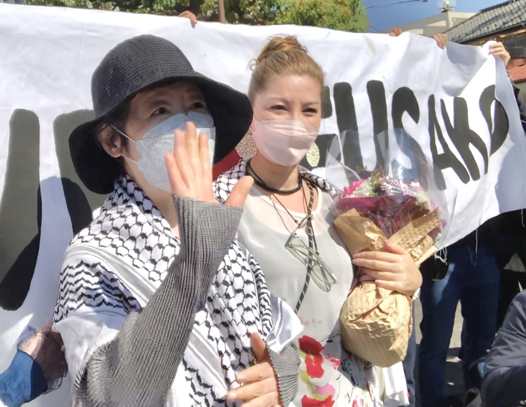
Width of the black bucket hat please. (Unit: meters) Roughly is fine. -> 0.3 m
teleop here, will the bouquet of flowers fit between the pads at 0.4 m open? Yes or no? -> Yes
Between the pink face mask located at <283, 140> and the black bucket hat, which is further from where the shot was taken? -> The pink face mask
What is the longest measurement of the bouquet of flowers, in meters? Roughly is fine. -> 0.5 m
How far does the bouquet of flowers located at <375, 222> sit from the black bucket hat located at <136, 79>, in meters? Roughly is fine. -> 0.6 m
